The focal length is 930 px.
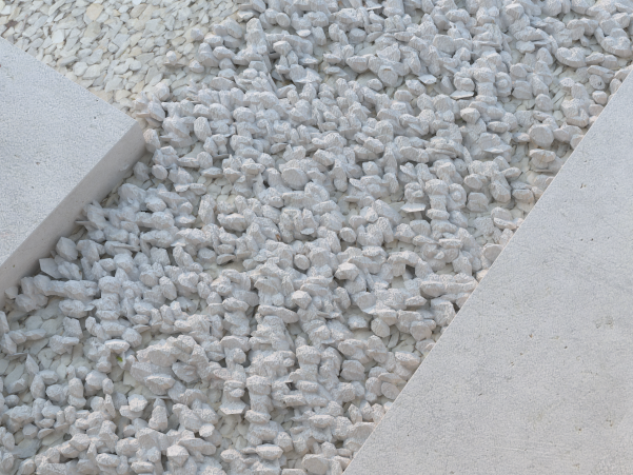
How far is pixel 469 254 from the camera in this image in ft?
6.70

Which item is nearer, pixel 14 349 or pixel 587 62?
pixel 14 349

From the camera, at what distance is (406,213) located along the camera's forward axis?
2127 millimetres

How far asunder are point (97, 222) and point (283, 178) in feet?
1.40

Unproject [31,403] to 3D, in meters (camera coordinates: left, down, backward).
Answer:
(0.60, 0.35, -1.95)

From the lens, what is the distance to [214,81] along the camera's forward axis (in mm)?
2282

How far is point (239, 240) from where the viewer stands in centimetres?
207

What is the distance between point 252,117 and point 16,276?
2.11 feet

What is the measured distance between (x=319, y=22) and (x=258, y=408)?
1.00 m

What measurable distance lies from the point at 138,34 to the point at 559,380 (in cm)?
134

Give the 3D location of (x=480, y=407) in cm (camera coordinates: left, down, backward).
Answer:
(-33, 34, -184)

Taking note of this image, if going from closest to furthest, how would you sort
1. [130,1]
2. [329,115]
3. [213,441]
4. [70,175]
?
1. [213,441]
2. [70,175]
3. [329,115]
4. [130,1]

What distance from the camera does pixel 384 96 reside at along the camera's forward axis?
2236mm

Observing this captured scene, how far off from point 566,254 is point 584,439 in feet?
1.36

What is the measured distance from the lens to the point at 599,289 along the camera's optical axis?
6.41 ft

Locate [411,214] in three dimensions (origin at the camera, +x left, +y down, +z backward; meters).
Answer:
(-0.22, -0.05, -2.13)

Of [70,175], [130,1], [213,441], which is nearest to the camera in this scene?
[213,441]

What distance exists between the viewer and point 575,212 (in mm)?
2045

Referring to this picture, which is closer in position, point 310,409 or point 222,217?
point 310,409

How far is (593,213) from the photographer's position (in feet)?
6.70

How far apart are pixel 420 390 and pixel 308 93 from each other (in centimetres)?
79

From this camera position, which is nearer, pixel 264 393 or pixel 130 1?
pixel 264 393

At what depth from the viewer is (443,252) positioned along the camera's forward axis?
2048mm
